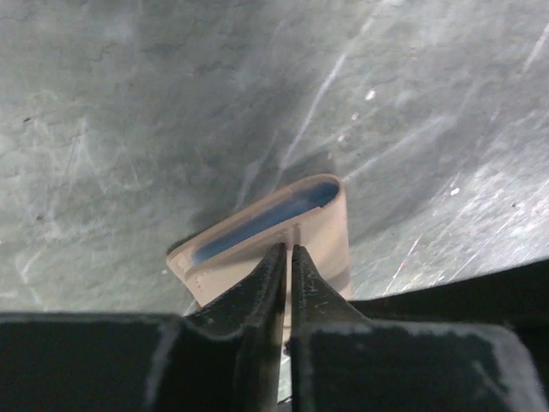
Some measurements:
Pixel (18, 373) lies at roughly 0.032 m from the camera.
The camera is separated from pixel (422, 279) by 0.325 m.
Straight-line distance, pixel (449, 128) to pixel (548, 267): 0.094 m.
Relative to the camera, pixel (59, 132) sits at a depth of 0.104 m.
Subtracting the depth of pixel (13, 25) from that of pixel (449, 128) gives 0.102 m.
